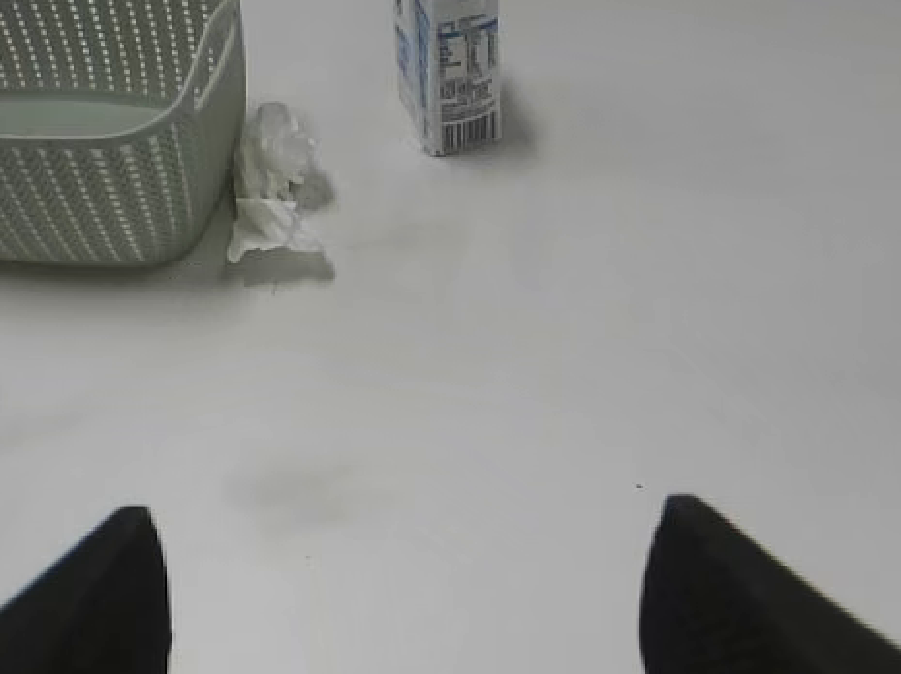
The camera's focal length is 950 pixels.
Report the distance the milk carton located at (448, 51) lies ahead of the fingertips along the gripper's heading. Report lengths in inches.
~14.8 in
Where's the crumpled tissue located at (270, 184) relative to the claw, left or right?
left
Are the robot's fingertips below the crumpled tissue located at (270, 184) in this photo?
yes
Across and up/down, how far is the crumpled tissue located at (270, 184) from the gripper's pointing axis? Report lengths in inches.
left: 2.4 in / down: 1.3 in
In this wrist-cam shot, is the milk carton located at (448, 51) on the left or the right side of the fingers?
right
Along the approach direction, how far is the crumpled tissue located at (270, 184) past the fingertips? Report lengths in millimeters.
~371 mm
